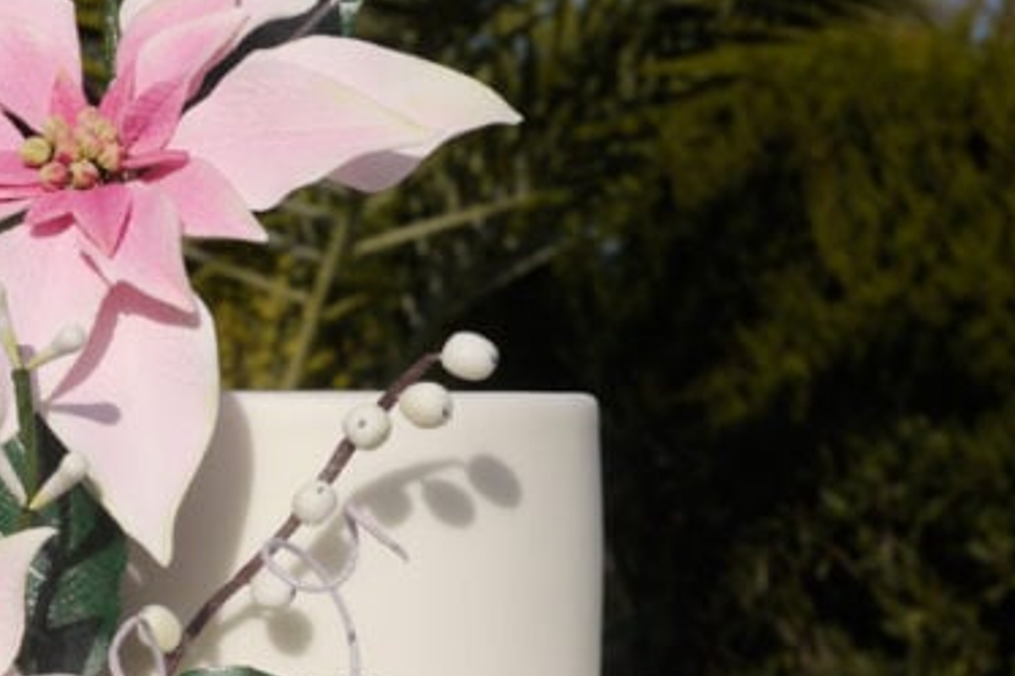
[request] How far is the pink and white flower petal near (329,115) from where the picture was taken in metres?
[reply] 0.753
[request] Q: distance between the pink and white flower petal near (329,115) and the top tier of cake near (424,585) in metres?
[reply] 0.099
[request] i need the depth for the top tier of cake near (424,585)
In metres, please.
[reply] 0.795
